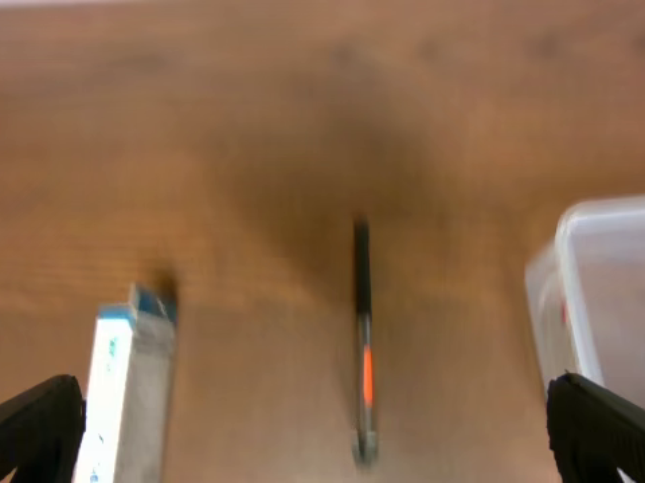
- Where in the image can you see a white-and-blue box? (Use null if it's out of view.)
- (121, 389)
